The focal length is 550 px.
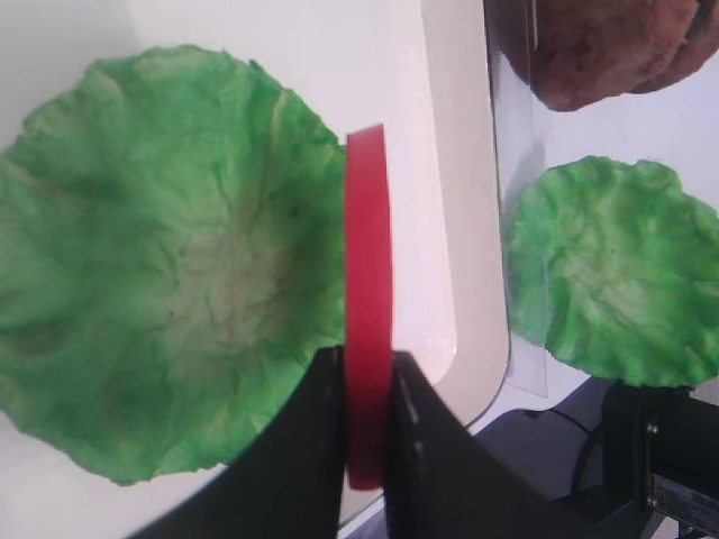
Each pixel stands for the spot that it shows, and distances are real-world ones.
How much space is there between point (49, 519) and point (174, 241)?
0.091 metres

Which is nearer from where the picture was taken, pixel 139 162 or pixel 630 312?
pixel 139 162

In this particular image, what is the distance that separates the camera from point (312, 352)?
188 mm

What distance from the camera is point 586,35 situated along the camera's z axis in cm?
20.6

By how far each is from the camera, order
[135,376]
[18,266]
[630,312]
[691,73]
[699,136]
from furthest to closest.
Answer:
[699,136]
[630,312]
[691,73]
[135,376]
[18,266]

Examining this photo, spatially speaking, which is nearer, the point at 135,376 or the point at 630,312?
the point at 135,376

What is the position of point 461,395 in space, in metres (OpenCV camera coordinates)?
(0.048, 0.072, 0.263)

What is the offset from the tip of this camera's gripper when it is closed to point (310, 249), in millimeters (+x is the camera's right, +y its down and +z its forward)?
(-18, -26, 60)

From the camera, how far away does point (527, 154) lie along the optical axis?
258 millimetres

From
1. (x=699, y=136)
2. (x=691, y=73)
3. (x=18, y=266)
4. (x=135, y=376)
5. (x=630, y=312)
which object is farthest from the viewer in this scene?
(x=699, y=136)

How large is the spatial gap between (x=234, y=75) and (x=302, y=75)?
0.043m

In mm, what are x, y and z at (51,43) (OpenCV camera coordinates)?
(-79, -52, 142)

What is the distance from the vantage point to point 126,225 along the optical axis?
0.473ft

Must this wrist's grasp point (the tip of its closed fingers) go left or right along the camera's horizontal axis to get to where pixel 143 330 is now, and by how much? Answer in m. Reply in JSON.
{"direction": "left", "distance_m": 0.060}

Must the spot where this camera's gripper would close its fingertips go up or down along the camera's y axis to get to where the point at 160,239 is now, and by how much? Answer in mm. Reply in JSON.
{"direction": "up", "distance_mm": 29}

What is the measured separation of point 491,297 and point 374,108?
0.102m

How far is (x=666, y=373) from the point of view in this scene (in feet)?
0.882

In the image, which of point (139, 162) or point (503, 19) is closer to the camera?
point (139, 162)

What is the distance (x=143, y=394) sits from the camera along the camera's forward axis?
0.153 metres

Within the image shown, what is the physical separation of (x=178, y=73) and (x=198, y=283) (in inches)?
2.27

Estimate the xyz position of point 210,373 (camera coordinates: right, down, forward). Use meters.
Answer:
(-0.045, 0.038, 0.165)

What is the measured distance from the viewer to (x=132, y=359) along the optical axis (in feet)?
0.492

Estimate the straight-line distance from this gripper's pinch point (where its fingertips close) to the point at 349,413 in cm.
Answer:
2.3

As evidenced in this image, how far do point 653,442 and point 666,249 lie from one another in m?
0.245

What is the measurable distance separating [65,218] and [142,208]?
1.8 centimetres

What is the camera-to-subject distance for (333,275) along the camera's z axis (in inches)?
7.43

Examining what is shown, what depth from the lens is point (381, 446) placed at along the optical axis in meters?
0.101
